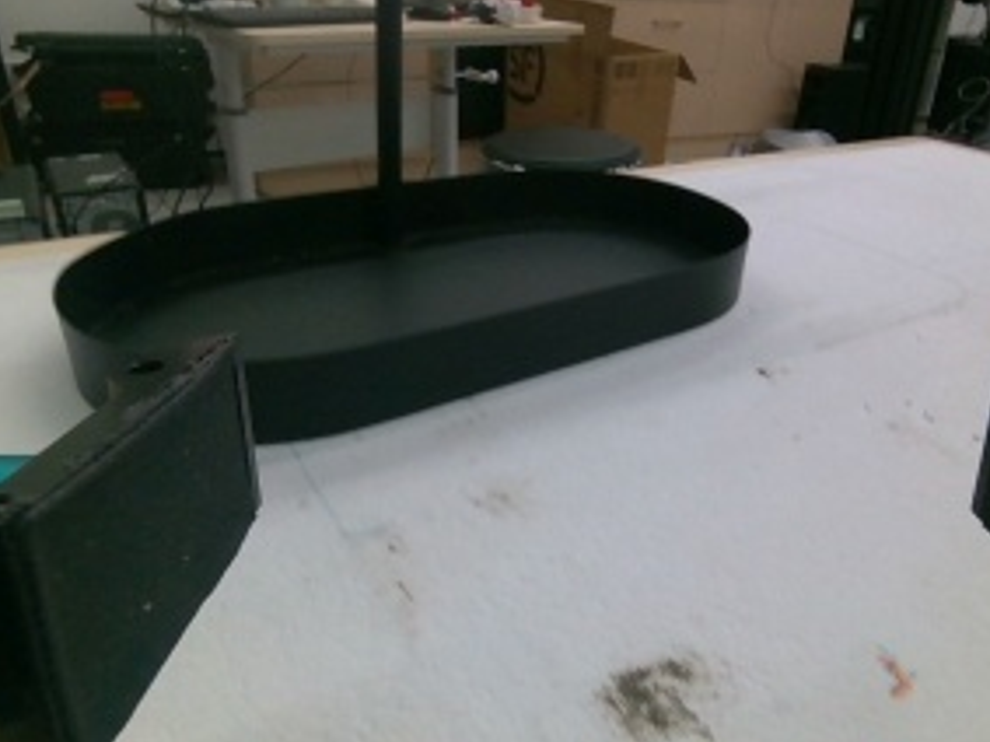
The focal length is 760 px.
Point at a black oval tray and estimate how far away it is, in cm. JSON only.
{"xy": [400, 299], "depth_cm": 33.5}
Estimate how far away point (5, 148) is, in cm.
227.1
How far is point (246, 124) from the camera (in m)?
1.741
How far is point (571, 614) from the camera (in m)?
0.181
